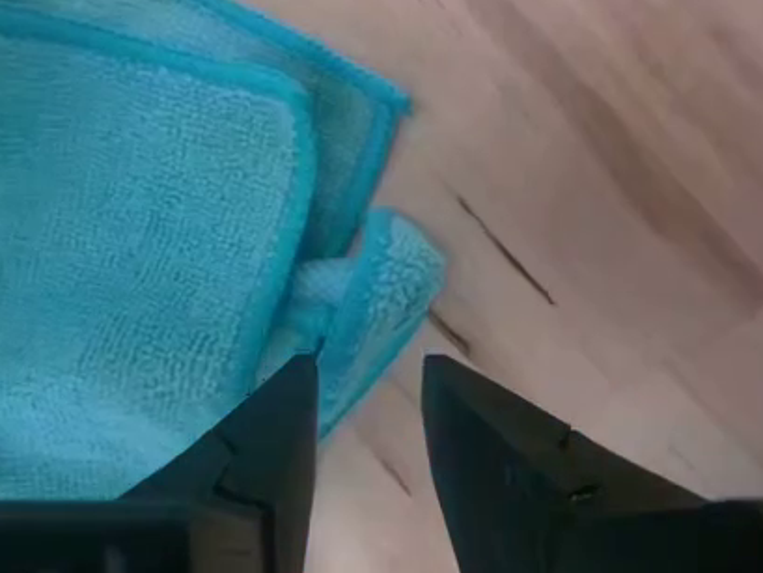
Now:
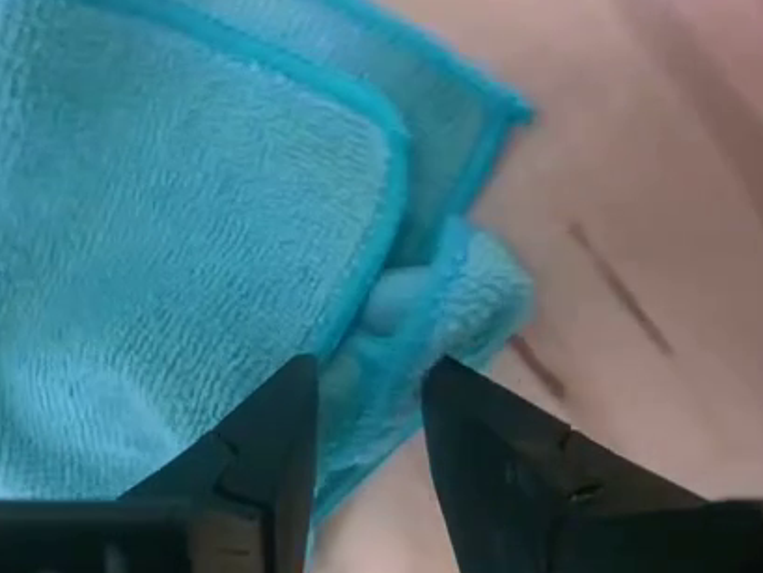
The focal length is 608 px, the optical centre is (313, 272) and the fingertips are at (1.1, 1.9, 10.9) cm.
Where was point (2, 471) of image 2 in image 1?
out of view
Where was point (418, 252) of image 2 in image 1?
[332, 239]
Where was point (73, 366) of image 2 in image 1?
[33, 379]
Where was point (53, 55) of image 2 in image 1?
out of view
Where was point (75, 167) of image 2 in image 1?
[12, 187]
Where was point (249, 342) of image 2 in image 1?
[201, 336]
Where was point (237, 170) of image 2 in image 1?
[163, 169]
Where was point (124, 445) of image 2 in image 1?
[90, 450]
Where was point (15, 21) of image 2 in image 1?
out of view
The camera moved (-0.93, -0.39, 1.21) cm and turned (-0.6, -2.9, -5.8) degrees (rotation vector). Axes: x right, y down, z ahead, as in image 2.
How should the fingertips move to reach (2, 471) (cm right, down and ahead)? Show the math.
Match in image 1: out of view, so can't triangulate
Depth: about 13.4 cm
Right of the camera = (x - centre x) * depth / focal length = (2 - 313) * 13.4 / 608 = -6.9 cm
Down from the camera = (y - centre y) * depth / focal length = (471 - 272) * 13.4 / 608 = 4.4 cm
Offset = (right, down, depth) - fingertips = (-6.9, 4.4, 13.4) - (1.1, 1.9, 10.9) = (-8.0, 2.5, 2.5) cm
Between the fingers? no
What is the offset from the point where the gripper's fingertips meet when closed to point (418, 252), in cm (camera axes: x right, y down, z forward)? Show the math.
Match in image 1: (332, 239)
Lens distortion: small
Corrected for the turn = (332, 239) rotated by (0.6, 2.9, 5.8) degrees = (366, 236)
Shift in x = 366 - 418 = -52 px
Pixels from centre = 366 - 313 = 53 px
Depth = (focal length * move right - pixels from centre * move ahead) / shift = (608 * (-0.93) - 53 * 1.21) / (-52) = (-565.44 - 64.13) / (-52) = -629.57 / (-52) = 12.1 cm
Right of the camera = (x - centre x) * depth / focal length = (418 - 313) * 12.1 / 608 = 2.1 cm
Down from the camera = (y - centre y) * depth / focal length = (252 - 272) * 12.1 / 608 = -0.4 cm
Offset = (right, down, depth) - fingertips = (2.1, -0.4, 12.1) - (1.1, 1.9, 10.9) = (1.0, -2.3, 1.2) cm
Between the fingers? no
